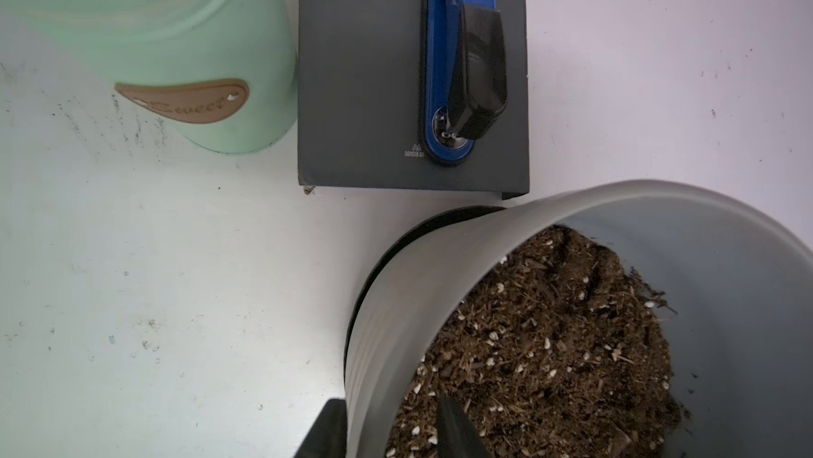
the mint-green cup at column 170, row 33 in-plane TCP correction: Left: 0.081m, up: 0.098m.
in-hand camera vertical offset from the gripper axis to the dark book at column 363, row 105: Up: 0.066m.
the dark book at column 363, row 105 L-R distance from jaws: Left: 0.021m.
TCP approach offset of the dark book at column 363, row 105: 0.169m.
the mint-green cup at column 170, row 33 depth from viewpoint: 0.112m.
